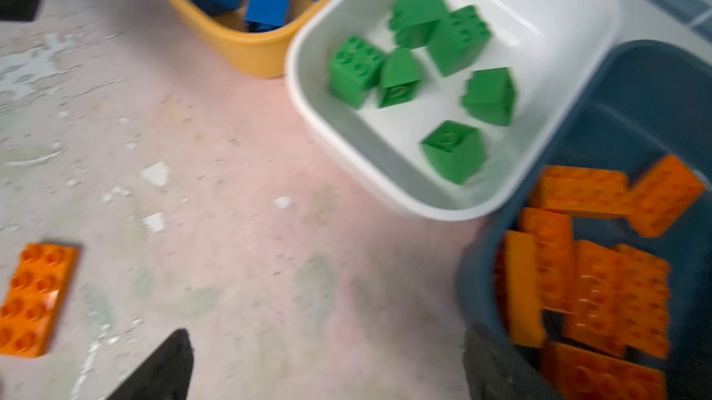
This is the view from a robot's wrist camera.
After a 180-degree roll of the camera about its lens axis, is the green brick located at (452, 147) pictured to the left or right of the orange brick located at (22, 331)? -> Left.
Which direction, left or right, must x grow across the image so that the orange brick located at (22, 331) gets a larger x than the green brick located at (452, 147)? -> Left.
